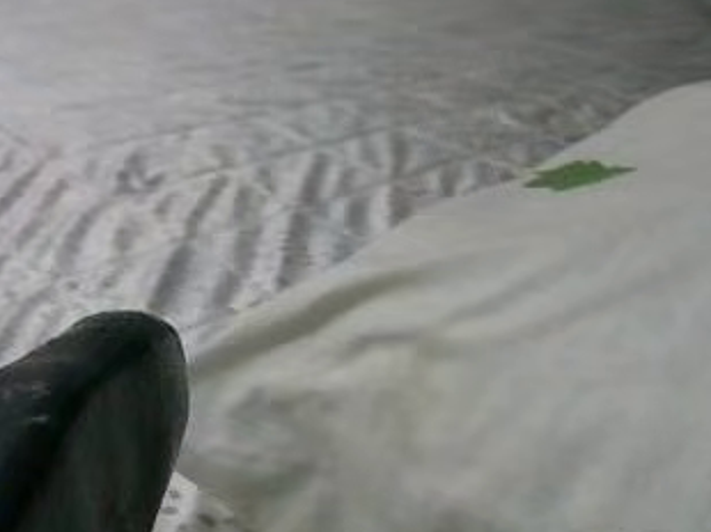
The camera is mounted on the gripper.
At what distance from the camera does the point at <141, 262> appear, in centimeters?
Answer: 61.6
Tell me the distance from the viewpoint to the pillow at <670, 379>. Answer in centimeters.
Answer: 27.6
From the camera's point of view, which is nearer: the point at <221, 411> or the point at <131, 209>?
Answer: point at <221, 411>
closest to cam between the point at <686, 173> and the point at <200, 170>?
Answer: point at <686, 173>
